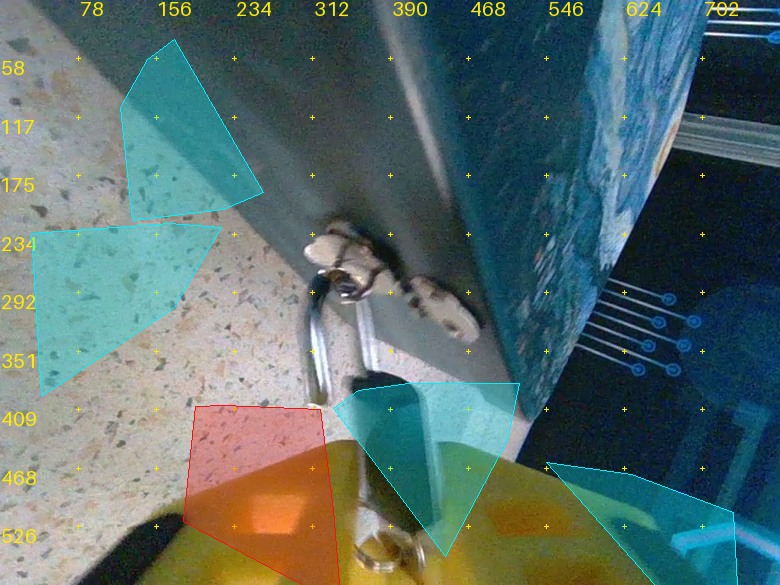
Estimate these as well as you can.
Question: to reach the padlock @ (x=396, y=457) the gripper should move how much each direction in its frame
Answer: Expressed in the hand's own frame, the displacement to the padlock @ (x=396, y=457) is 0.0 centimetres right, 1.2 centimetres up and 0.9 centimetres back.

